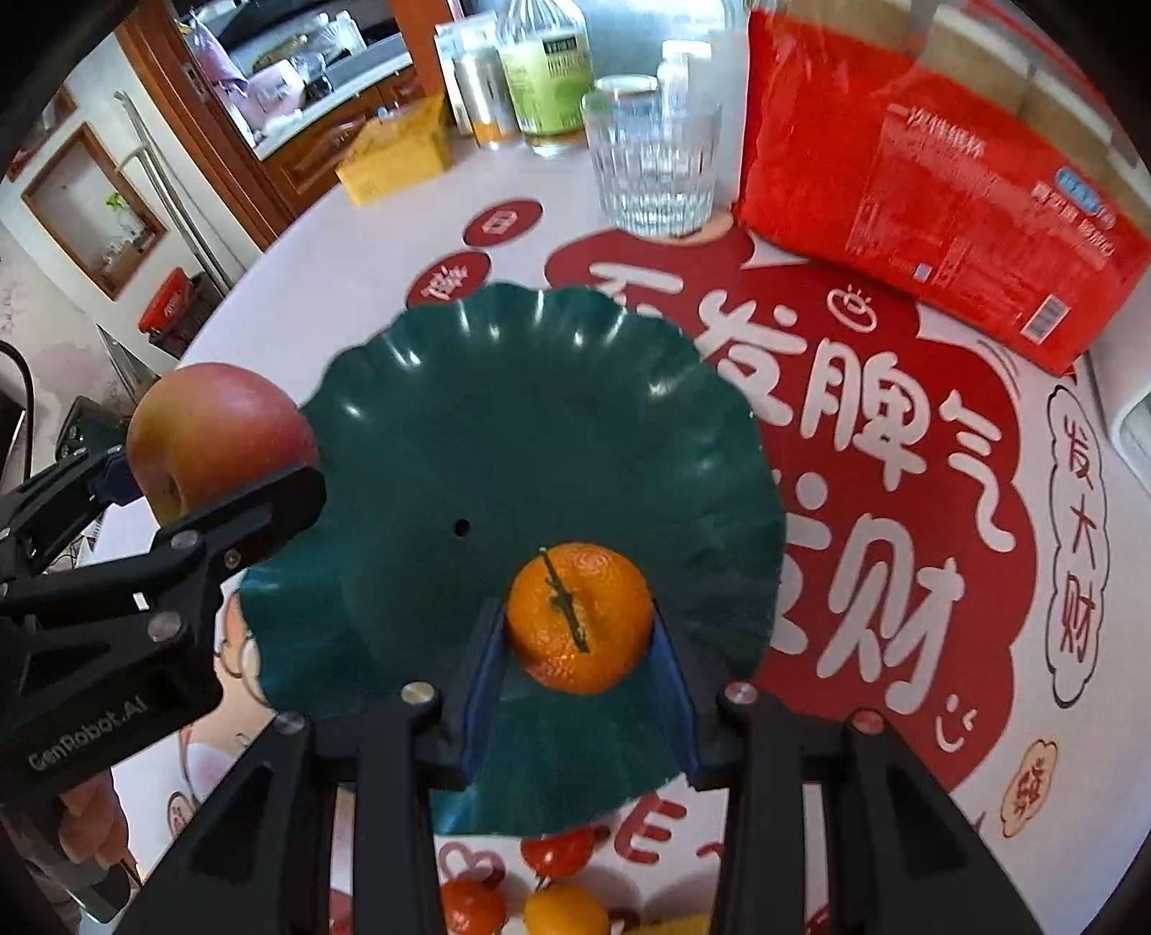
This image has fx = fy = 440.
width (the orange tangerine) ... 1.5 inches
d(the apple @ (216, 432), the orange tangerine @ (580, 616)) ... 4.1 inches
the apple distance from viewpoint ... 3.3 inches
